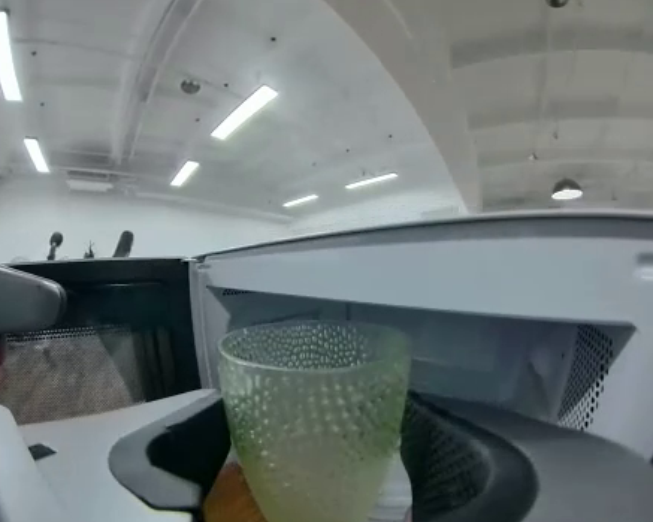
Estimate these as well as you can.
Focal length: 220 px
How far into the scene is the spot at pixel <414, 120>, counting from the camera in m?
Answer: Roughly 4.16 meters from the viewpoint.
Okay, the spot at pixel <354, 450> versus the spot at pixel <181, 109>: which one's closer to the camera?
Answer: The spot at pixel <354, 450> is closer.
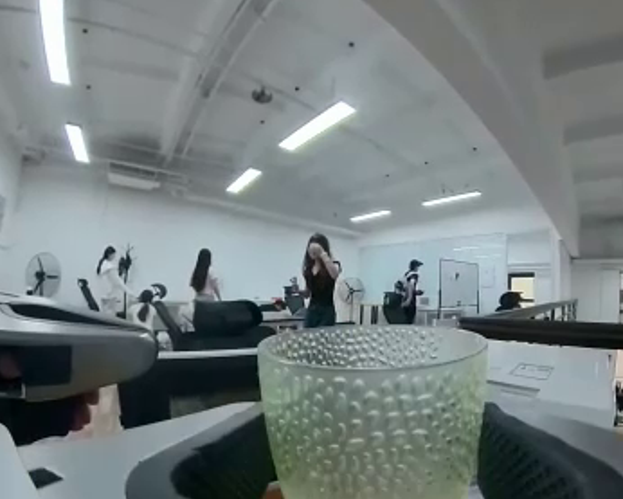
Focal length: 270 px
How far into the scene is the spot at pixel <469, 141>, counting from the camera in m?
Answer: Roughly 4.40 meters from the viewpoint.
Okay, the spot at pixel <157, 74> versus the spot at pixel <200, 326>: which one's closer to the camera?
Answer: The spot at pixel <200, 326> is closer.
